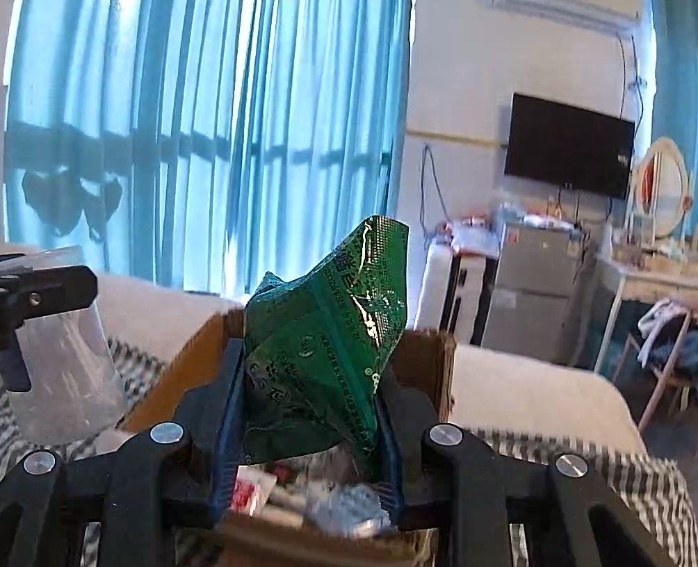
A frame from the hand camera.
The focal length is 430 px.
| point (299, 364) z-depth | 9.2 cm |
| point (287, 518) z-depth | 33.4 cm |
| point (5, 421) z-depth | 40.0 cm |
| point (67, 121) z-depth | 102.2 cm |
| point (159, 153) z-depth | 151.5 cm |
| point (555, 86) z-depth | 183.1 cm |
